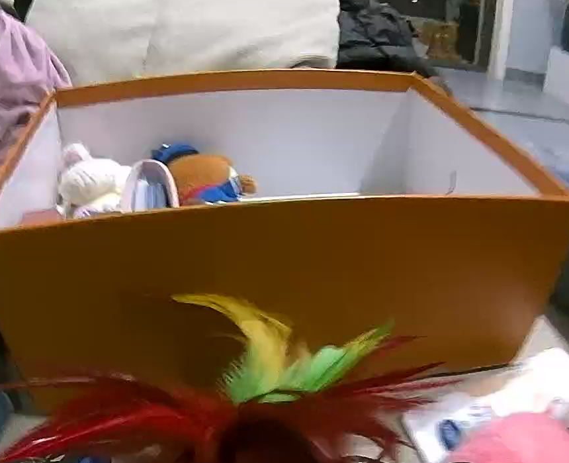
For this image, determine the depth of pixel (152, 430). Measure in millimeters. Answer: Estimated at 127 millimeters.
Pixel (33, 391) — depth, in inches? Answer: 8.7 inches, roughly.
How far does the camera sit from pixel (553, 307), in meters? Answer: 0.357 meters or so.
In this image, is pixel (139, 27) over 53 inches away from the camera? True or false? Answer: False
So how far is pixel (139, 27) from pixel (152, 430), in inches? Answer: About 22.0 inches.
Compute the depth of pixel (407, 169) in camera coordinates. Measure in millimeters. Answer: Looks like 435 millimeters.
